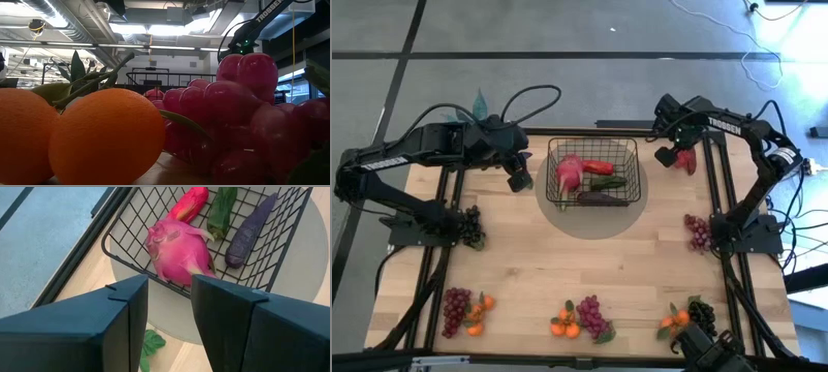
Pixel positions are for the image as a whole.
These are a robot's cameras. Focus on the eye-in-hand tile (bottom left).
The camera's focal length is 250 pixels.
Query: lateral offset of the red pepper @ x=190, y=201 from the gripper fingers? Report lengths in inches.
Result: right: 2.5in
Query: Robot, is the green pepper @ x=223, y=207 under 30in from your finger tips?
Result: yes
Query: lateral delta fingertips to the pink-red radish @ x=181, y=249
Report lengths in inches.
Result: right: 1.4in
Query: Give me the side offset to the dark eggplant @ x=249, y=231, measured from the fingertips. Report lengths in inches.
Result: right: 6.1in
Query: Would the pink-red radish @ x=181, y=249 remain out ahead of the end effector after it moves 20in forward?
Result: no
